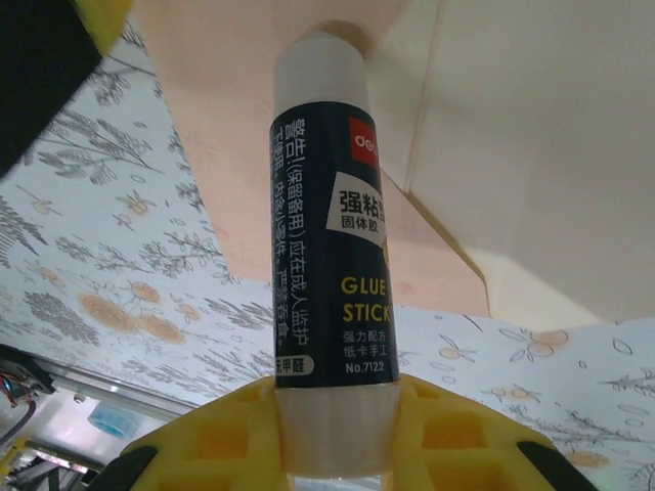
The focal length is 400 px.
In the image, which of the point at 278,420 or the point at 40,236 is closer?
the point at 278,420

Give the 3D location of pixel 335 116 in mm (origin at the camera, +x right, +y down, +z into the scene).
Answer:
(1, -27, 85)

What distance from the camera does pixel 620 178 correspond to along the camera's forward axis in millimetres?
103

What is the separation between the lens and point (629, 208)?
4.26 inches

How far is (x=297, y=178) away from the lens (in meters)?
0.084

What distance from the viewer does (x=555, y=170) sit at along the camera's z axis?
0.107m

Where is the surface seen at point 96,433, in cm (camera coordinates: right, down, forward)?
(-30.6, 24.6, 51.7)

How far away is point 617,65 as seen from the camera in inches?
3.42

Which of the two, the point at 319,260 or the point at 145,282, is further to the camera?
the point at 145,282

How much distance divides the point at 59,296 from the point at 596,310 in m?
0.299

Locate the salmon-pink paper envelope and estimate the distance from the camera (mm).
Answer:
(235, 102), 120 mm

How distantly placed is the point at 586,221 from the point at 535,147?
30mm

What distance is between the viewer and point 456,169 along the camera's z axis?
114mm

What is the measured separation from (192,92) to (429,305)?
0.114m

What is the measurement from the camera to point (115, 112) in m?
0.139

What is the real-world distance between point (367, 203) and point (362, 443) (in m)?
0.047

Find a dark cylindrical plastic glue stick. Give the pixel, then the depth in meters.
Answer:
[333,205], 0.081 meters

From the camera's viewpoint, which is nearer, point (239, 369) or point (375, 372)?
point (375, 372)

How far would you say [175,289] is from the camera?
0.692 feet
